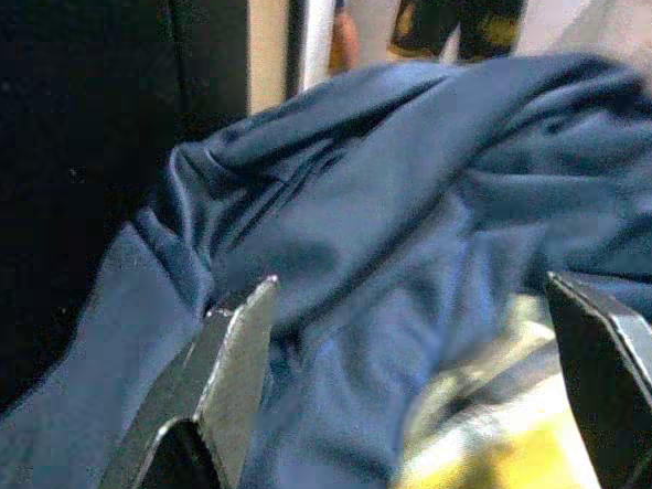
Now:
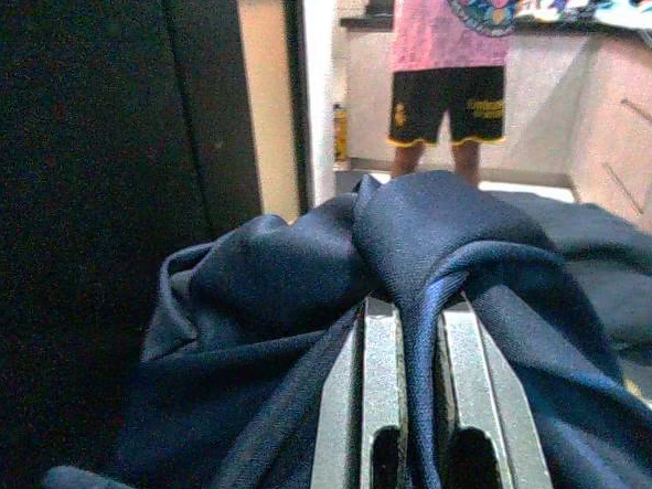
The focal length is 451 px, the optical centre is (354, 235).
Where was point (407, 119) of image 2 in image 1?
[414, 27]
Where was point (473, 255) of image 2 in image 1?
moved
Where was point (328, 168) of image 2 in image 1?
[319, 70]
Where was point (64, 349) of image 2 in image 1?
out of view
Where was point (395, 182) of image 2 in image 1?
moved
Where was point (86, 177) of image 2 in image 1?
out of view
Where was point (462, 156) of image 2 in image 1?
hidden
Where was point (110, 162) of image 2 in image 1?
out of view
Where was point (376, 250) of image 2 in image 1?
moved
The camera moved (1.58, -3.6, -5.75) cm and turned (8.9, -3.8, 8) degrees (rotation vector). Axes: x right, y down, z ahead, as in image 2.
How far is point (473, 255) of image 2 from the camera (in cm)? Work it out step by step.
Match in image 1: it moved, so can't triangulate
Estimated depth ≈ 9.2 cm
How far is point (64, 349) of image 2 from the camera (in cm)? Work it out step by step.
Match in image 1: out of view, so can't triangulate
Estimated depth ≈ 22.9 cm
